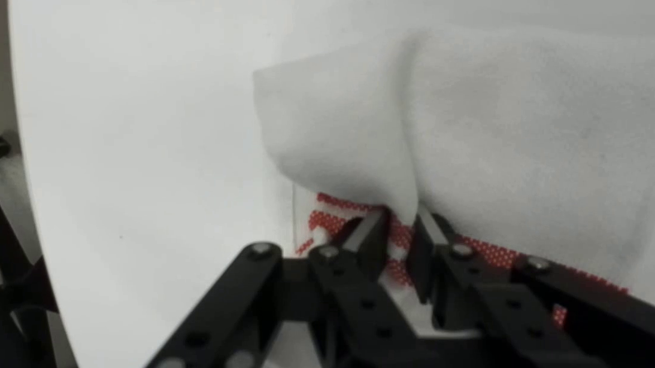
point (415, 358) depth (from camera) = 0.079 m
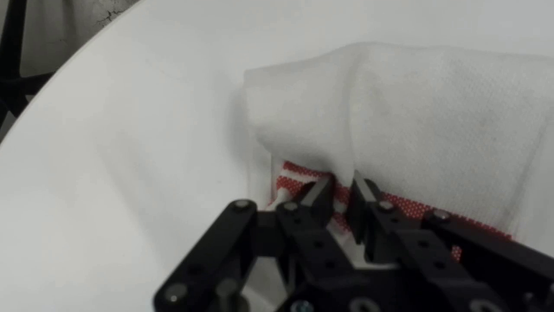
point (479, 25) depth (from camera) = 0.151 m
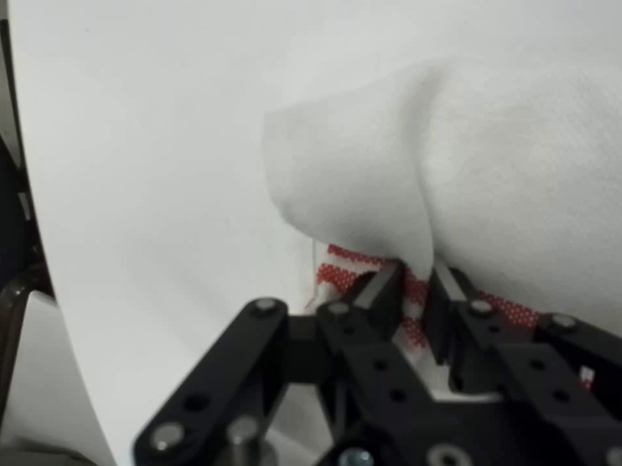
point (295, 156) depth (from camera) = 0.162 m
